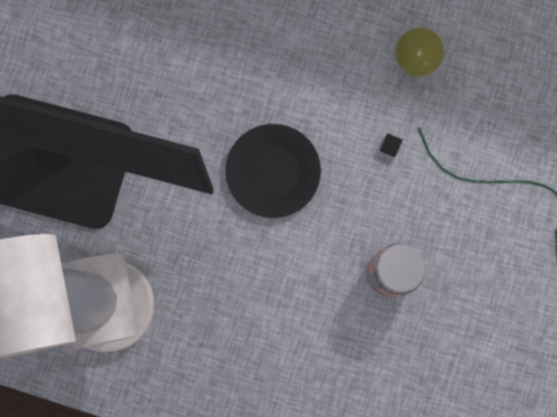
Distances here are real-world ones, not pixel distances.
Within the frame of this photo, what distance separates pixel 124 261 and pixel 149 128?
26.2cm

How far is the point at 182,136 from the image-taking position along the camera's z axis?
160.2 centimetres

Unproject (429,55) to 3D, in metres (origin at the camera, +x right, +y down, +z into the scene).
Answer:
(0.227, -0.231, 1.553)

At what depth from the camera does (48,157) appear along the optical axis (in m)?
1.59

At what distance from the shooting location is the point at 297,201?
5.181 ft

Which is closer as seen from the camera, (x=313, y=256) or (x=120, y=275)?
(x=120, y=275)

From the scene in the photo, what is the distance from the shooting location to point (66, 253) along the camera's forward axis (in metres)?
1.58

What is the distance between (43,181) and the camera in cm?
158.1

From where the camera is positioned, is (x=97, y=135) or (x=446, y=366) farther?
(x=446, y=366)

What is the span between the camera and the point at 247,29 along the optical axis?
1.62 meters

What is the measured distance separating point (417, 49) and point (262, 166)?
0.29 metres

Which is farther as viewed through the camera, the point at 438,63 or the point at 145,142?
the point at 438,63

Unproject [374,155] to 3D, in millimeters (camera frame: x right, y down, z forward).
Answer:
(149, -83, 1602)

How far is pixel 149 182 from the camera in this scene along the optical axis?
5.226 ft

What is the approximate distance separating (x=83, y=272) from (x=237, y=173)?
1.198 ft

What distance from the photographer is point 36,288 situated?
1051mm

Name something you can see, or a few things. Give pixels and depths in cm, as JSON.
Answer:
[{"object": "jar", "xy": [396, 270], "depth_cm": 144.9}, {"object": "plate", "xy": [272, 170], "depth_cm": 159.3}]

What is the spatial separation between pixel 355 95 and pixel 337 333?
36.9 cm
